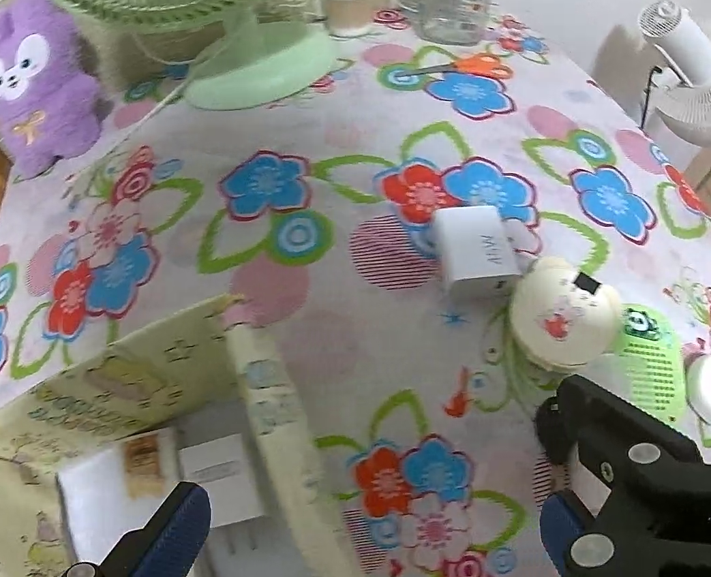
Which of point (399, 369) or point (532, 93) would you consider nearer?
point (399, 369)

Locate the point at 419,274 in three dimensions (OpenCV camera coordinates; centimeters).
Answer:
(4.2, -0.9, 27.6)

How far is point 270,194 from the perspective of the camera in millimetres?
320

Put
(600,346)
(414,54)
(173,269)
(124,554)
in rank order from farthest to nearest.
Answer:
(414,54)
(173,269)
(600,346)
(124,554)

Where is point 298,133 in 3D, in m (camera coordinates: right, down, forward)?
(-0.051, -0.141, 0.355)

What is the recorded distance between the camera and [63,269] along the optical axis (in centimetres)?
31.0

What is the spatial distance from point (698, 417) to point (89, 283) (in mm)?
481

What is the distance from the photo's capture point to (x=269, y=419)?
0.463 ft

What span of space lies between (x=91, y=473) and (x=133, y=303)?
0.417 ft

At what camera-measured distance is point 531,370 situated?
23.9cm

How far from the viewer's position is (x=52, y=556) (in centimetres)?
16.6

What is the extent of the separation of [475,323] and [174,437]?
19.4 cm

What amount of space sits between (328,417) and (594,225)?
0.813 feet

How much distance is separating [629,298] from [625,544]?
0.27 meters

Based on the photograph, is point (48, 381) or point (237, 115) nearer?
point (48, 381)

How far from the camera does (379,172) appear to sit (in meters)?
0.32

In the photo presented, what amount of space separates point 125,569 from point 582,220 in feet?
1.13

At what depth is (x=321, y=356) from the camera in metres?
0.25

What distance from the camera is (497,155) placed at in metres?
0.33

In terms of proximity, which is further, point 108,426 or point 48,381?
point 108,426

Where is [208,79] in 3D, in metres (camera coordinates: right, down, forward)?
(-0.154, -0.229, 0.389)

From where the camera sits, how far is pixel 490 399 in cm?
23.2

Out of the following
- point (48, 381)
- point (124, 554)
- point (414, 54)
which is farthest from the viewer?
point (414, 54)
